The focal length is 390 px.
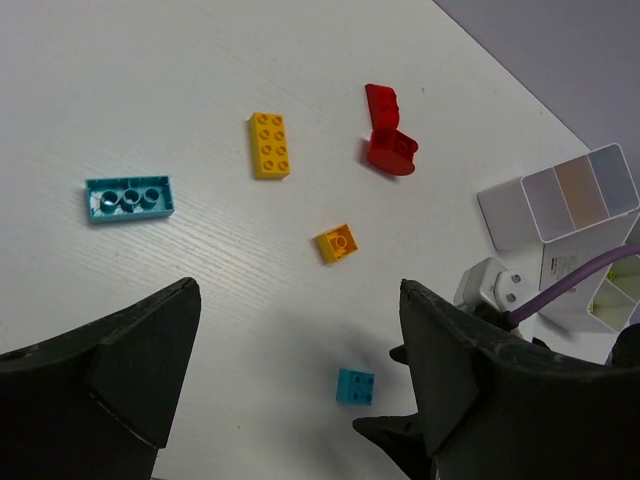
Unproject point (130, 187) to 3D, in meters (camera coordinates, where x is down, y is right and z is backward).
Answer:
(-0.047, -0.153, -0.328)

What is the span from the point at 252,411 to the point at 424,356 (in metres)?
0.28

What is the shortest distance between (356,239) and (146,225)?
8.81 inches

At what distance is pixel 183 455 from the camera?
0.32 m

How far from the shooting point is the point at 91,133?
0.33 m

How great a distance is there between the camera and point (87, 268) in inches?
12.29

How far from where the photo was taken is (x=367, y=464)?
1.329 ft

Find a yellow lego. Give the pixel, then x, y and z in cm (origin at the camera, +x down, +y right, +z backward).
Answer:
[269, 145], at (-9.7, -4.3, -38.9)

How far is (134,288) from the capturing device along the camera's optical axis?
1.071 ft

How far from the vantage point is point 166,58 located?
37.6cm

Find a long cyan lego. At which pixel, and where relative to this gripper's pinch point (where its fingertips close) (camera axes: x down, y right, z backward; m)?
(130, 197), offset (-0.056, -0.148, -0.180)

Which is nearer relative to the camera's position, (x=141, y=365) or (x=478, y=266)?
(x=141, y=365)

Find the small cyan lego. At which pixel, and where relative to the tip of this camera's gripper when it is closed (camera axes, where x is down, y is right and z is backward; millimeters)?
(357,385), offset (128, 51, -250)

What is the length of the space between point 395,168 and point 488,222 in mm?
192

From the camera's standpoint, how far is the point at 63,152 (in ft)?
1.04

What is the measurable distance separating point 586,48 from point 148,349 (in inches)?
30.14

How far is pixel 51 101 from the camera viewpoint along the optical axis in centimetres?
32.0

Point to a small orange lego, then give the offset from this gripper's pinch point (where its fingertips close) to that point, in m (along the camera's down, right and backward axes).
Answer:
[338, 242], offset (-0.018, 0.033, -0.271)

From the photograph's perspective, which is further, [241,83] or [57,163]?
[241,83]

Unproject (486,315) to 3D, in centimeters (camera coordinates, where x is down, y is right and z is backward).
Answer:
(4.4, 10.6, -23.7)

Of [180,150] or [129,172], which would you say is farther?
[180,150]
